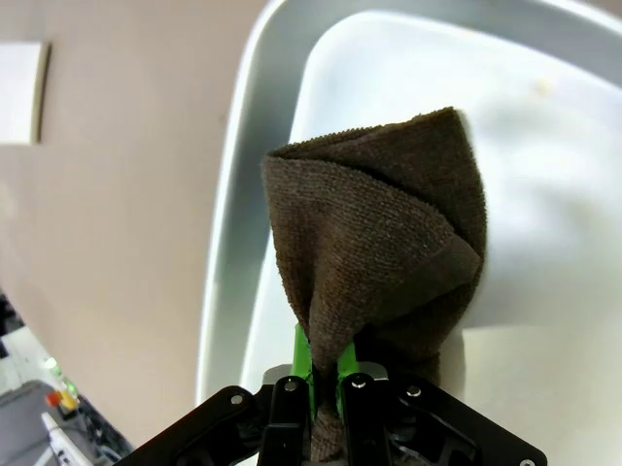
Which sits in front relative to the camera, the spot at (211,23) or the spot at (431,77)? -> the spot at (431,77)
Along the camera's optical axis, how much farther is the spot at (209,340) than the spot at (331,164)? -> 0.066 metres
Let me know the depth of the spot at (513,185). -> 0.120 metres
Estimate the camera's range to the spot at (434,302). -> 0.127 metres
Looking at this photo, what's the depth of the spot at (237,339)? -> 0.190 metres
